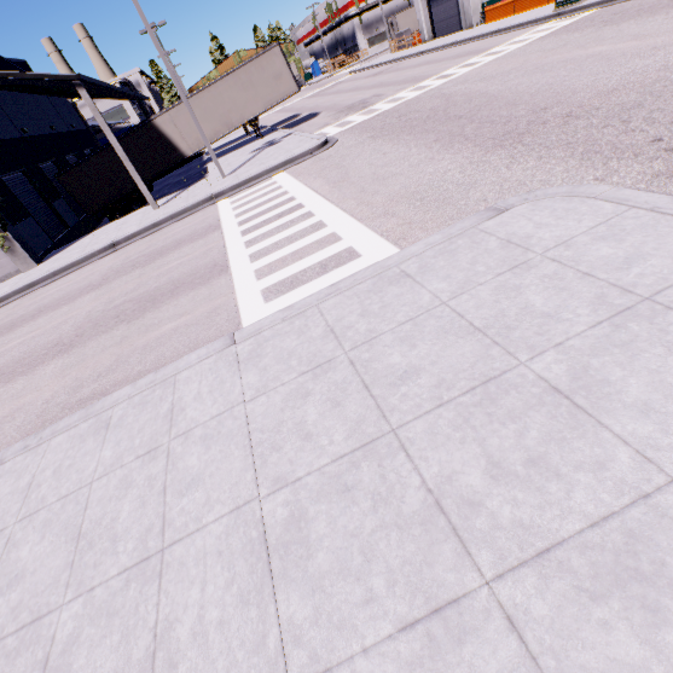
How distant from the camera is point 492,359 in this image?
3.54 metres

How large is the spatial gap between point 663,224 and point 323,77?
71.5m

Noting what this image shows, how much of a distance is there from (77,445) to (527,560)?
493cm

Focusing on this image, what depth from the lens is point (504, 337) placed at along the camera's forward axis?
3689 millimetres

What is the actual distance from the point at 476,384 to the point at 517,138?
24.6 feet

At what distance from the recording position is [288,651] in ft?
7.75

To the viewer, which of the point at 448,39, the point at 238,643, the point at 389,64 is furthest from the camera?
the point at 389,64

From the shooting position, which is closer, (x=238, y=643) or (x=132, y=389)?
(x=238, y=643)

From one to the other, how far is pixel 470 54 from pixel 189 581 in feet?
90.1

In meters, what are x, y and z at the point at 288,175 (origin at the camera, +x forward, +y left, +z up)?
(13.89, 1.78, 5.93)

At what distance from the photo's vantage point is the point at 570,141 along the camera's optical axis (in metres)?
7.31

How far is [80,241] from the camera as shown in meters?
17.7

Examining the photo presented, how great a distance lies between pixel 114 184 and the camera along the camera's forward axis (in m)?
22.7

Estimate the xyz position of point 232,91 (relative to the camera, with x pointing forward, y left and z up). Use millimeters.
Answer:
(22221, 6208, 14697)

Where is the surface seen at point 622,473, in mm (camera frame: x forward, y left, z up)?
(2489, -1760, -832)

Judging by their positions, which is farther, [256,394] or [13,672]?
[256,394]

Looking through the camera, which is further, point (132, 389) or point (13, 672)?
point (132, 389)

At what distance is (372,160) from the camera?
11.4 m

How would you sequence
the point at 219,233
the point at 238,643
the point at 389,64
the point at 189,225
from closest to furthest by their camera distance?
the point at 238,643 → the point at 219,233 → the point at 189,225 → the point at 389,64

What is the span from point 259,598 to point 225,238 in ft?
30.7

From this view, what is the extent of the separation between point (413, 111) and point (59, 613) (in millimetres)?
16905

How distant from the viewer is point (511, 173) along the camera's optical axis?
7146 mm

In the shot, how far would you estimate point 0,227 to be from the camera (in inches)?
595
